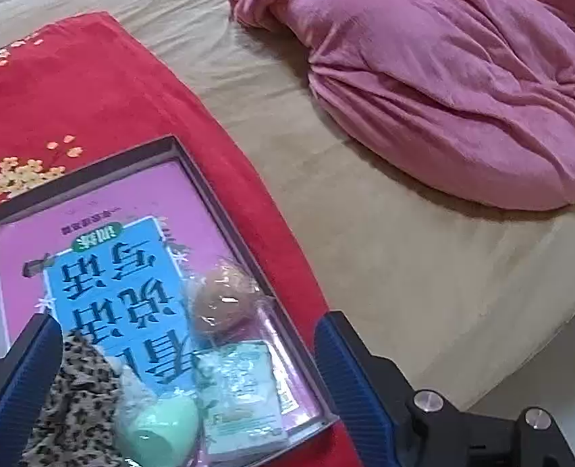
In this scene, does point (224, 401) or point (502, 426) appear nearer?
point (502, 426)

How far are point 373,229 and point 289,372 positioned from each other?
0.507ft

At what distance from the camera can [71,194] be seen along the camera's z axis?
36.9 cm

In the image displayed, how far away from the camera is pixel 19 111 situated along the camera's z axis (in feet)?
1.522

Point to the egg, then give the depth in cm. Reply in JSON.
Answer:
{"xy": [165, 425], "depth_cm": 22.5}

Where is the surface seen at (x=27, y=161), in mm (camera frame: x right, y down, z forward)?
(-302, -84, 412)

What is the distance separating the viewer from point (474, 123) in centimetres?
37.0

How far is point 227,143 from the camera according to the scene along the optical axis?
420 millimetres

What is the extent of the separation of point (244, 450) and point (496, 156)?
0.334 meters

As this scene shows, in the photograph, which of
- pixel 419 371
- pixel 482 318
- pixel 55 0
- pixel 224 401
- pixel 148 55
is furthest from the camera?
pixel 55 0

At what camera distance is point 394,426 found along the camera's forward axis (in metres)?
0.080

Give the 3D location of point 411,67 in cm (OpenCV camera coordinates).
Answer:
(12.8, -15.7, 37.3)

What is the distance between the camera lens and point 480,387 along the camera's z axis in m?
0.334

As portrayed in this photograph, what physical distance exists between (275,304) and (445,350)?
0.152 meters

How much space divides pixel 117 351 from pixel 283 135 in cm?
28.0

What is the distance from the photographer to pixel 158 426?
22.2 centimetres

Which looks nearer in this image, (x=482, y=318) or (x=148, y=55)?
(x=482, y=318)

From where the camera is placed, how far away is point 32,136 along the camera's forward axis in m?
0.436
